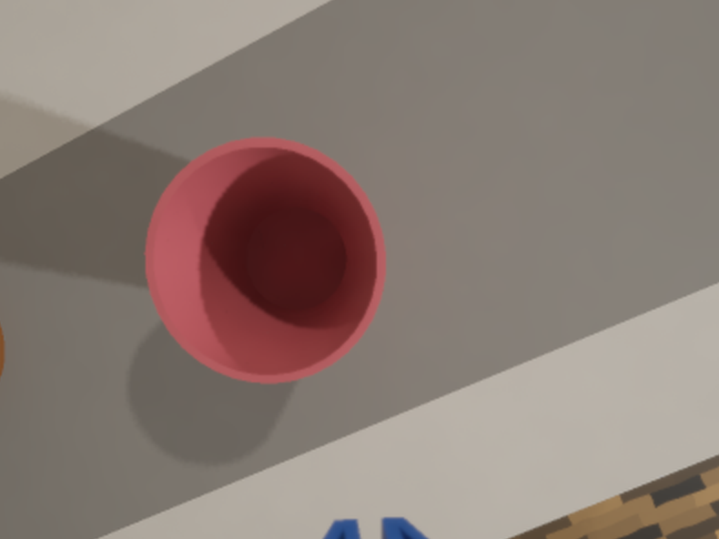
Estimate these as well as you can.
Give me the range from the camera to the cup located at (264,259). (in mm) 266 millimetres
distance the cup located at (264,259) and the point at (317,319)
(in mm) 51 millimetres
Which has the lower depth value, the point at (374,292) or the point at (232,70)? the point at (374,292)
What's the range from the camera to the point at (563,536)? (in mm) 1124 millimetres
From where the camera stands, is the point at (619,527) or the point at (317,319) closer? the point at (317,319)
